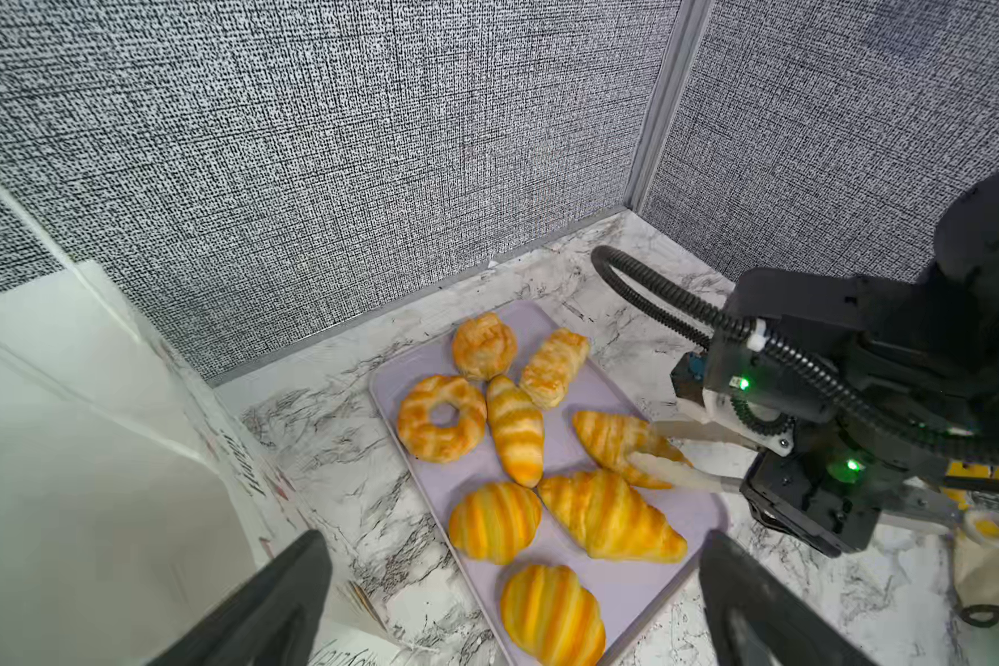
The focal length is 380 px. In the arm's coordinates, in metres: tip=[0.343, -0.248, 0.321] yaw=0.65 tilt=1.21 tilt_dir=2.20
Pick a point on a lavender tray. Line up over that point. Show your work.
Lavender tray: at (698, 516)
Where the gripper would land: (479, 664)
Gap right in the image ≈ 0.234 m
Gap up in the image ≈ 0.118 m
Image right, in the arm's axes = (cos(yaw), sin(yaw)) = (cos(0.65), sin(0.65)) = (0.796, 0.605)
Image up, in the arm's axes = (-sin(yaw), cos(yaw)) = (-0.605, 0.796)
Move = gap right × image right + gap up × image up = 0.234 × (0.796, 0.605) + 0.118 × (-0.605, 0.796) = (0.115, 0.235) m
Target = tip + move = (0.343, -0.248) + (0.115, 0.235) = (0.458, -0.013) m
Length of the move = √(0.115² + 0.235²) = 0.262 m
Already lined up (within 0.02 m)? 0.262 ≥ 0.02, so no
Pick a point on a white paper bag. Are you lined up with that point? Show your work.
White paper bag: at (68, 428)
Where the gripper would land: (479, 664)
Gap right in the image ≈ -0.241 m
Gap up in the image ≈ 0.084 m
Image right, in the arm's axes = (cos(yaw), sin(yaw)) = (cos(0.65), sin(0.65)) = (0.796, 0.605)
Image up, in the arm's axes = (-sin(yaw), cos(yaw)) = (-0.605, 0.796)
Move = gap right × image right + gap up × image up = -0.241 × (0.796, 0.605) + 0.084 × (-0.605, 0.796) = (-0.243, -0.079) m
Target = tip + move = (0.343, -0.248) + (-0.243, -0.079) = (0.100, -0.327) m
Length of the move = √((-0.243)² + (-0.079)²) = 0.256 m
Lined up (within 0.02 m)? 0.256 ≥ 0.02, so no
